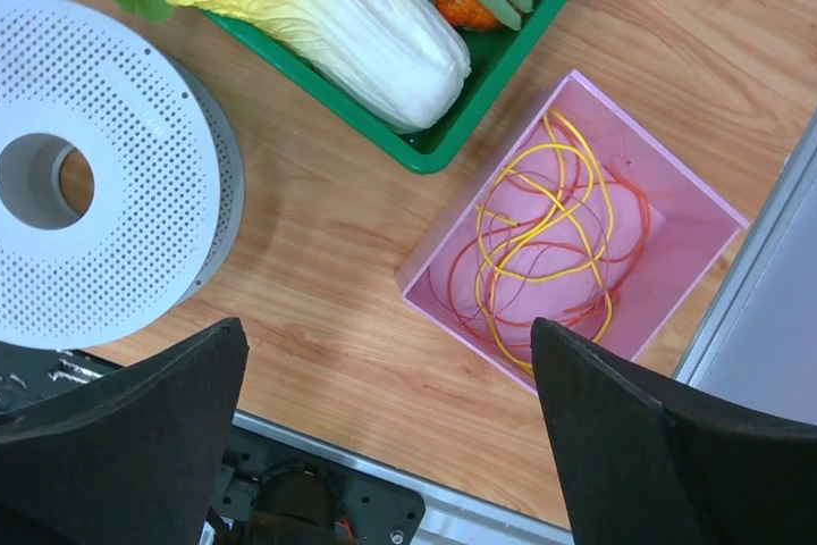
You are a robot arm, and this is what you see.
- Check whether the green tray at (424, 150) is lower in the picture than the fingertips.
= no
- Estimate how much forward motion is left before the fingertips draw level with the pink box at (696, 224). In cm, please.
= 16
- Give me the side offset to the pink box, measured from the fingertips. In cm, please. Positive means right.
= 22
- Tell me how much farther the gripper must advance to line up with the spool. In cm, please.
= 17
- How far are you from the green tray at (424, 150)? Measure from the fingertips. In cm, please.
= 18
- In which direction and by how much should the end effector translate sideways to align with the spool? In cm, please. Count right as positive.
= -19
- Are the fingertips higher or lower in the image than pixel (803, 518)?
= higher
